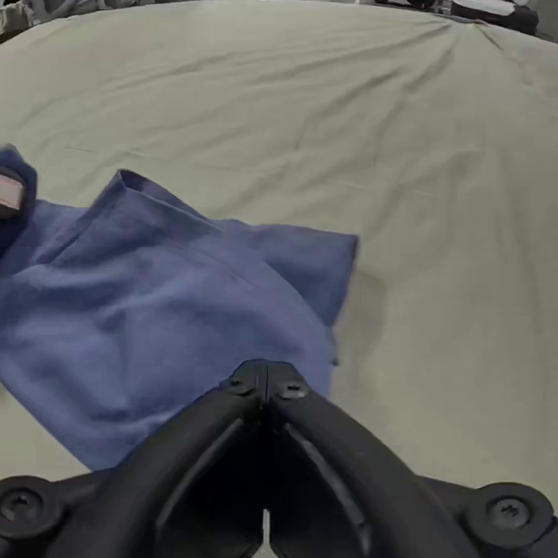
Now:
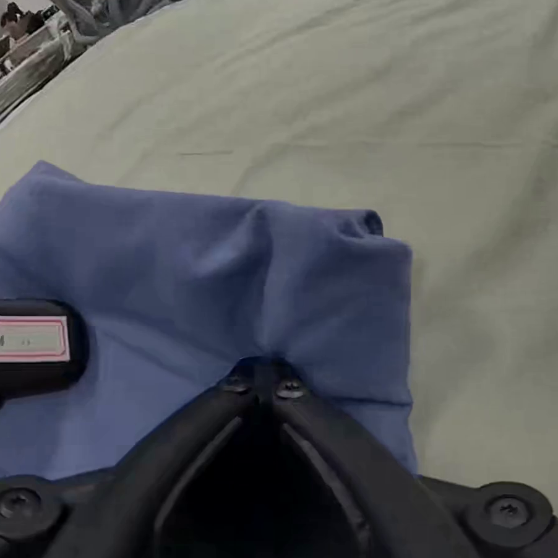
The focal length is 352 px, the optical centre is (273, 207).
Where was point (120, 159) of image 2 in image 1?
[28, 141]
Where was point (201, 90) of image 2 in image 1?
[94, 103]
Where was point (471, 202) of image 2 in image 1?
[206, 194]
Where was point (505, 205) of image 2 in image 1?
[225, 198]
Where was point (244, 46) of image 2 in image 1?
[135, 74]
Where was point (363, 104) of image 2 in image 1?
[182, 133]
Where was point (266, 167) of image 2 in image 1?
[112, 162]
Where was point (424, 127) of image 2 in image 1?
[207, 152]
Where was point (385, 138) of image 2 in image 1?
[182, 155]
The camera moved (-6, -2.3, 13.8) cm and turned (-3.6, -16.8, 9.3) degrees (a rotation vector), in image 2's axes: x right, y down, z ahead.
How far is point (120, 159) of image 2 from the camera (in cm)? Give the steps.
In image 1: (28, 141)
Lens distortion: too large to triangulate
Depth by eye ≈ 29.0 cm
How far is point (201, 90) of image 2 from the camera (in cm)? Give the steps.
In image 1: (94, 103)
Lens distortion: too large to triangulate
Depth by eye ≈ 32.7 cm
